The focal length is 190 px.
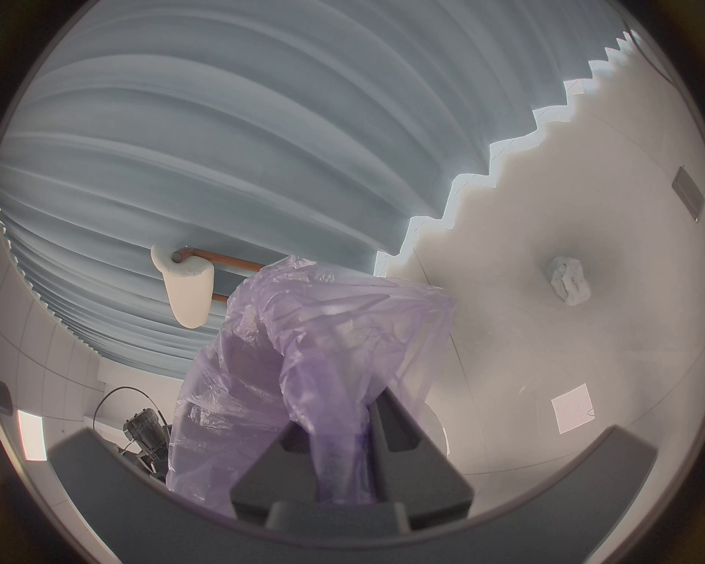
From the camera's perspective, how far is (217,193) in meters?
0.448

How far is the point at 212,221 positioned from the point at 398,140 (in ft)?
1.808

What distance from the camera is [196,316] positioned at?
628mm

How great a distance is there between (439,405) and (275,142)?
815 mm

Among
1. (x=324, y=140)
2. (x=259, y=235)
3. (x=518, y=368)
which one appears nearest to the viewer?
(x=518, y=368)

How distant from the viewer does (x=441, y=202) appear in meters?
0.540

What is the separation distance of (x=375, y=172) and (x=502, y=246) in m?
0.390

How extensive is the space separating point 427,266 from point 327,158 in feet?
1.465

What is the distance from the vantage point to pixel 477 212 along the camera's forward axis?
483 mm

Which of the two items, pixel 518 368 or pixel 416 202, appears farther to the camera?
pixel 416 202

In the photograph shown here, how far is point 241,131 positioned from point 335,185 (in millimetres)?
286

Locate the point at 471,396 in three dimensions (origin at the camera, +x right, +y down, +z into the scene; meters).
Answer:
(0.296, 0.282, 0.380)

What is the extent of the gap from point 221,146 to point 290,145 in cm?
17.1

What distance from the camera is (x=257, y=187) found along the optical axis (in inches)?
15.96

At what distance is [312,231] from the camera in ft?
2.042

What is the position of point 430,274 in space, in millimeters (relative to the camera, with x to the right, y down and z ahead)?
(253, -24, 588)

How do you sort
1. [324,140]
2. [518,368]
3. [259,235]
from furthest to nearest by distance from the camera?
[259,235], [324,140], [518,368]

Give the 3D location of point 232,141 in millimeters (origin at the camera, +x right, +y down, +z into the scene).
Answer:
(-286, -337, 342)

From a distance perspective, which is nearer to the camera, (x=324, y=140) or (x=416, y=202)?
(x=324, y=140)

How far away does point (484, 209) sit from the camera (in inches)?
18.22

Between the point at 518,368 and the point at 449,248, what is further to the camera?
the point at 449,248

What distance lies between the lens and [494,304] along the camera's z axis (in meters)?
0.397

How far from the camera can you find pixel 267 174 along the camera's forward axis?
40.9 cm
